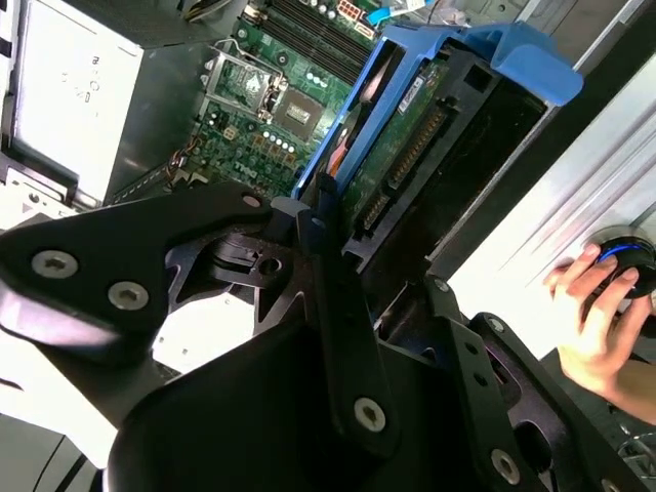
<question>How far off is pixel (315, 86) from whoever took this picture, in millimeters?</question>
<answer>396</answer>
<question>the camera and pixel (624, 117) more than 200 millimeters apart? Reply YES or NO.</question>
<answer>YES.</answer>
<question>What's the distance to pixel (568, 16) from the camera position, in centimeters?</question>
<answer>34.6</answer>
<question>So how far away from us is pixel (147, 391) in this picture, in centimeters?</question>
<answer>6.6</answer>
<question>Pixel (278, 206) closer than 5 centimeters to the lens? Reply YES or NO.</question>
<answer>NO.</answer>
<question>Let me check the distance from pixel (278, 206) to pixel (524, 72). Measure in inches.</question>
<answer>2.9</answer>
